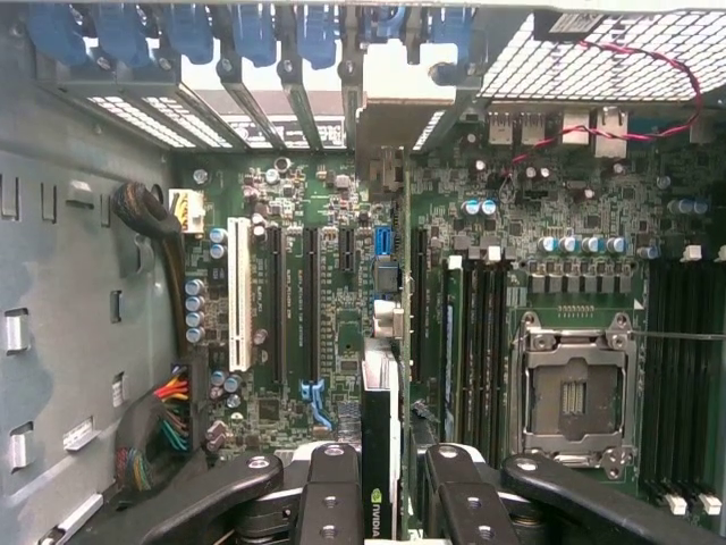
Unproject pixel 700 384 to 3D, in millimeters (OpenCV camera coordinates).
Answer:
(205, 64, 267)

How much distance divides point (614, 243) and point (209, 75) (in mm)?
227

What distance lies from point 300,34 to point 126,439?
181 mm

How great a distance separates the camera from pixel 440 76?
5.89 inches

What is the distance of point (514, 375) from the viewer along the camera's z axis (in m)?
0.264

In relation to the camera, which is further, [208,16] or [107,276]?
[107,276]

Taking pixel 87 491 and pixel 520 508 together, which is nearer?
pixel 520 508

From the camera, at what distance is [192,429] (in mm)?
242

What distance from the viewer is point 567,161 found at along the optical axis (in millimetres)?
257

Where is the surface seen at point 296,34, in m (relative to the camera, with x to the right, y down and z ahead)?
(-0.021, -0.076, 0.139)

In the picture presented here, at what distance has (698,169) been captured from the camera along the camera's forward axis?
0.260m

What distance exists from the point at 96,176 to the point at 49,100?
1.41 inches

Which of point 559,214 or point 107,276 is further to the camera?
point 559,214

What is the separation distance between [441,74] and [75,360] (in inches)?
6.81

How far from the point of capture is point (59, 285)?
0.536 ft

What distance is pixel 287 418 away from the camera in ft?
0.871

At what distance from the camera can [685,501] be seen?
0.853 ft
